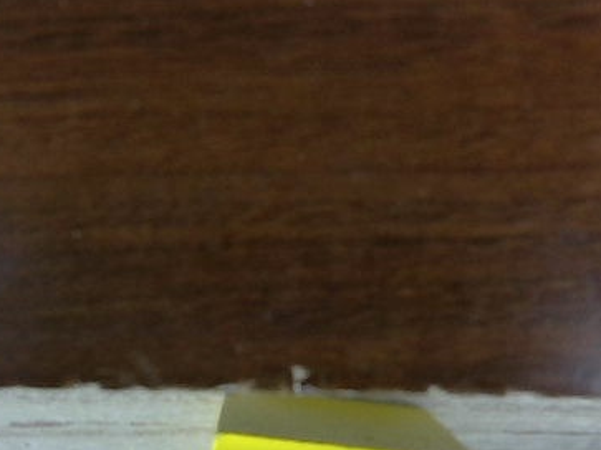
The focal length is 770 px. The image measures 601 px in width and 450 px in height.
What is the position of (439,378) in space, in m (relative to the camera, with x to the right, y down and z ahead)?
(0.018, 0.020, 0.101)

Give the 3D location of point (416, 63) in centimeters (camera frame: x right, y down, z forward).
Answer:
(1.5, -2.1, 10.3)

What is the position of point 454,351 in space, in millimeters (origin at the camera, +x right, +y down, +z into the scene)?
(20, 17, 101)

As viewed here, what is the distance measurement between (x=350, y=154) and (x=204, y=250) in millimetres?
23

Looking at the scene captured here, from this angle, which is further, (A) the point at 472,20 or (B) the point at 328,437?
(B) the point at 328,437

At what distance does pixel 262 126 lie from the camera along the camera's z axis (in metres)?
0.102

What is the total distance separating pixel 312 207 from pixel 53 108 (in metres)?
0.036

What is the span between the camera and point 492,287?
102 mm

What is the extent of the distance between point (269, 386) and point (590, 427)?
11.9 centimetres

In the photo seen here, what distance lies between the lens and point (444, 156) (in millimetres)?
103

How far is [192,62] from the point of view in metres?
0.102

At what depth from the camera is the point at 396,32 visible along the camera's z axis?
10.3 centimetres

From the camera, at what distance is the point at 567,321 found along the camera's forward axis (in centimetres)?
10.2

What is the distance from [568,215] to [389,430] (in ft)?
0.214

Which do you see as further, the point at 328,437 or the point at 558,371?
the point at 328,437

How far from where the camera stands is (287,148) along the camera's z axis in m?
0.102

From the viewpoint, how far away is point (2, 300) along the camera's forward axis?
9.8 centimetres

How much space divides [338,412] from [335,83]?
8.0 cm

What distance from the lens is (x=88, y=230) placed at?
0.099 metres

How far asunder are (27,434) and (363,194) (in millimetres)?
122
